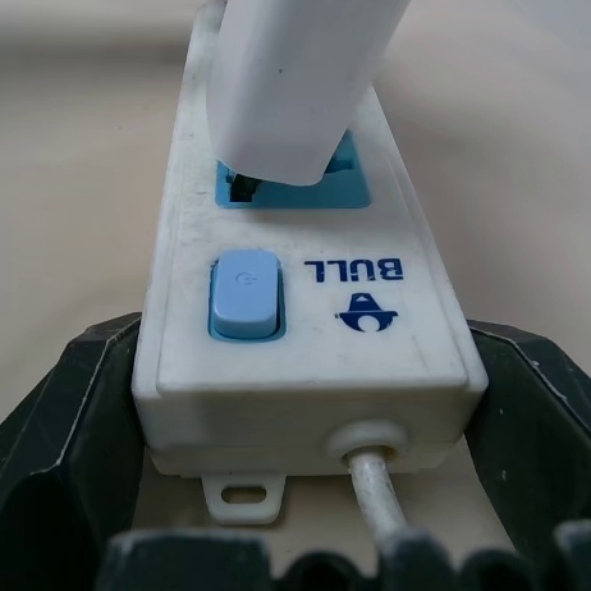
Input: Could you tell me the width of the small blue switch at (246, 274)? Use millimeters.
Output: It's about 10 mm across.
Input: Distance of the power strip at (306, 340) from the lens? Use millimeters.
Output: The power strip at (306, 340) sits about 78 mm away.
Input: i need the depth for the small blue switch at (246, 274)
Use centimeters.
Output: Around 8.3 cm.
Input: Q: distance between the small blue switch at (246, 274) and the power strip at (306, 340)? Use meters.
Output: About 0.015 m.
